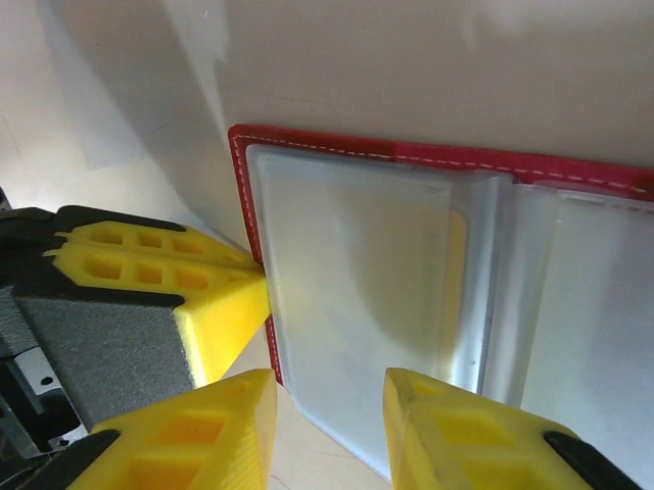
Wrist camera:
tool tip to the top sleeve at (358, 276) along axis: 0.6 in
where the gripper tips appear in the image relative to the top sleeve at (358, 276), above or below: below
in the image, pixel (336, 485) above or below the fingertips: below
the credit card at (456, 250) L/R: right
